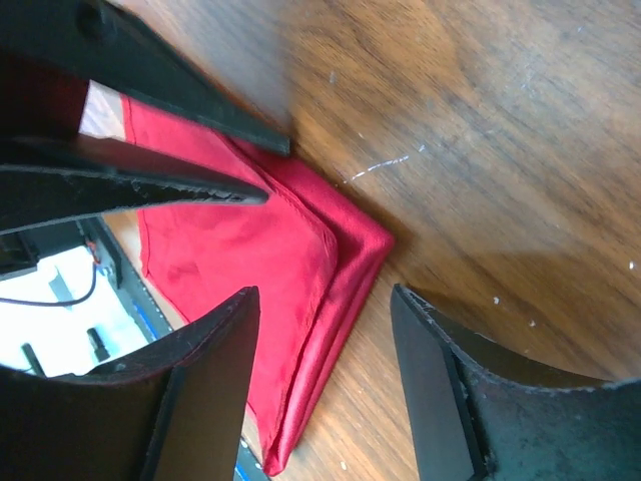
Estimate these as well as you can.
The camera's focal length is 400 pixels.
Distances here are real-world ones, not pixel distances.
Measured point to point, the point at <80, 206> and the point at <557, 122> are 5.1 inches apart.
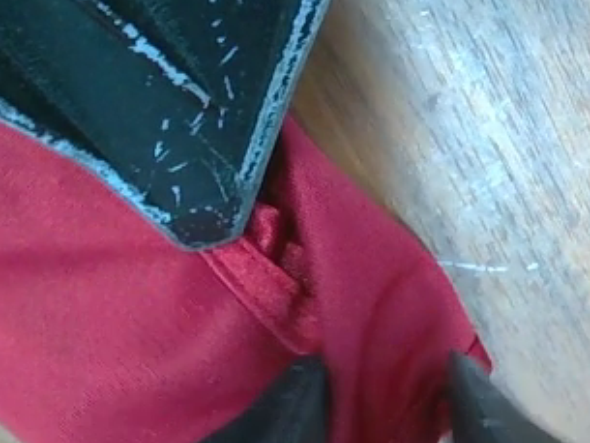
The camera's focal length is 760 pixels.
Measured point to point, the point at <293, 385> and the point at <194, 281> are 1.5 inches apart.
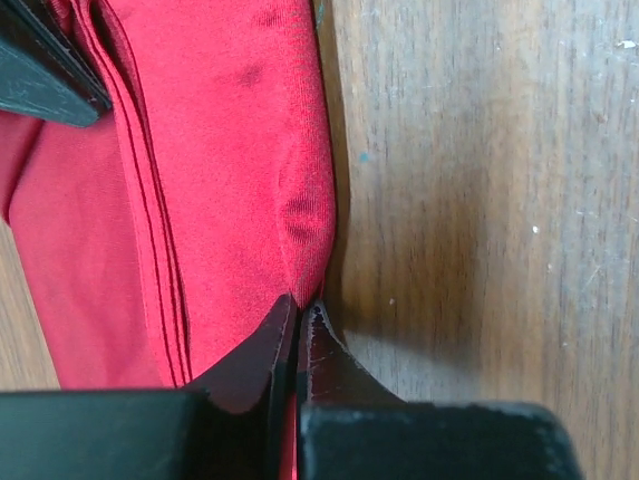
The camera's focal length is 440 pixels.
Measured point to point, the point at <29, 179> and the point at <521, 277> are 7.5 inches apart.
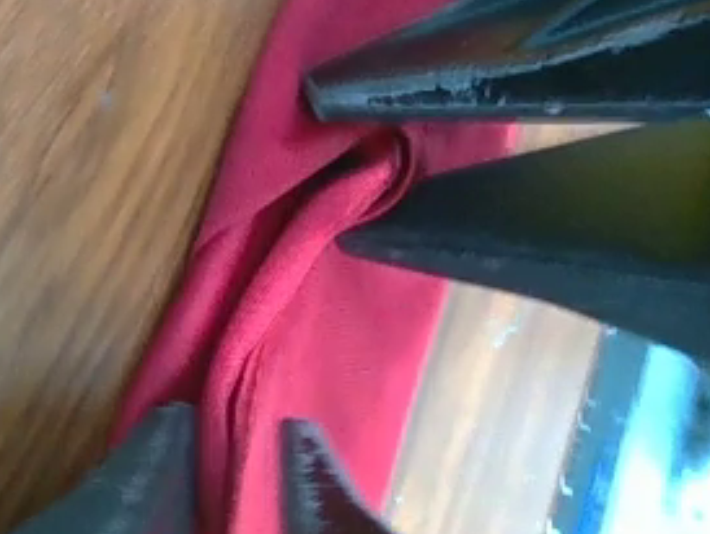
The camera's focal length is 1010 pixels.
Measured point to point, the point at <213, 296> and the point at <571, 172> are 2.7 inches apart.
